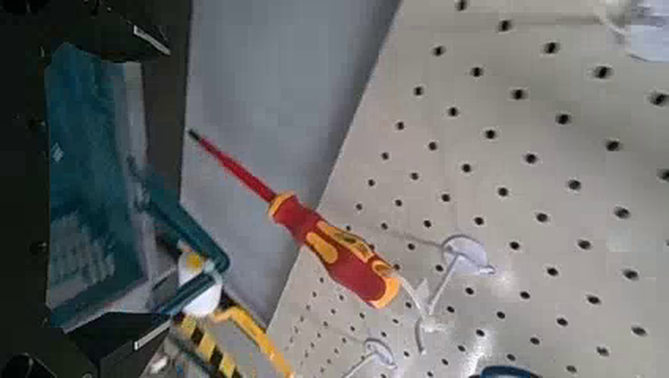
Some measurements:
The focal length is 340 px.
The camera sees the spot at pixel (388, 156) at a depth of 276 millimeters.
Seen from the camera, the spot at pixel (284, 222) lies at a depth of 232 millimeters.
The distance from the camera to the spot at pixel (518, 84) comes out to 207 millimeters.
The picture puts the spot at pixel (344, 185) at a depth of 314 millimeters.
